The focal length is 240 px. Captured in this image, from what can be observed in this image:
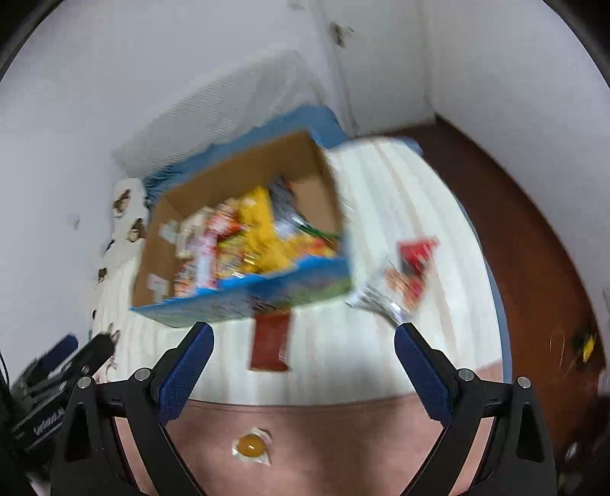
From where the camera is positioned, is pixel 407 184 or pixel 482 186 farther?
pixel 482 186

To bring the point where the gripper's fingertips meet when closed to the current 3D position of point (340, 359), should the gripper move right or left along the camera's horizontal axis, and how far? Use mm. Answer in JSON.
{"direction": "right", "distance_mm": 44}

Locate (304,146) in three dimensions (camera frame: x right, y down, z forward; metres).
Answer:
(0.001, -0.202, 0.385)

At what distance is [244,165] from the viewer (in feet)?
1.33

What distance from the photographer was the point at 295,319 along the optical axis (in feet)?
1.00

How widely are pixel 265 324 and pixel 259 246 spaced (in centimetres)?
12.1

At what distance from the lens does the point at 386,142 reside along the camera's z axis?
0.43 metres

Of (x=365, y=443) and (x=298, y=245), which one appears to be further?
(x=298, y=245)

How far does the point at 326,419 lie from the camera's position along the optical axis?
0.24m

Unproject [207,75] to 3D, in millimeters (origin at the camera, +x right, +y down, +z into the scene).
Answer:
(-653, -1258, 1137)

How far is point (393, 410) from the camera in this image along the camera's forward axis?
0.22m

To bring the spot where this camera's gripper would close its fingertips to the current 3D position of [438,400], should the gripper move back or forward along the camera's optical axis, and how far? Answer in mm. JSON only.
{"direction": "back", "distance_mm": 66}

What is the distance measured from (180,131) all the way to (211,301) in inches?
65.59

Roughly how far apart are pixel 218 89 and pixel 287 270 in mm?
1621

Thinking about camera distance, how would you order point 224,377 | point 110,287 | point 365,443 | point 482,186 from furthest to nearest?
point 482,186
point 110,287
point 224,377
point 365,443

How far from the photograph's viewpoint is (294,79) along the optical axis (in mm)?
1260

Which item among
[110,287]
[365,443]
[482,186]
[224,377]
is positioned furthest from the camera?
[482,186]

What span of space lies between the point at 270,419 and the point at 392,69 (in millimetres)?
2198

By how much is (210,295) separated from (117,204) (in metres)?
1.57

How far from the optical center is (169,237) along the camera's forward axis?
42.0 cm

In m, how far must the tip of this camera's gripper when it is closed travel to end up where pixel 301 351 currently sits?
0.17

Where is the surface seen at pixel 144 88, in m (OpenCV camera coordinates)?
(-1.130, -1.218, 1.036)

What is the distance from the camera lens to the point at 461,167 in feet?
4.45

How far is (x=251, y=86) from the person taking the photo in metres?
1.25

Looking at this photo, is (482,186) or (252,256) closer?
(252,256)

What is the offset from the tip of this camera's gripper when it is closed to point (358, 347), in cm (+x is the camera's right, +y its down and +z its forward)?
(6.5, 6.8, 13.6)

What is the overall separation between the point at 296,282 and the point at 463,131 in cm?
216.9
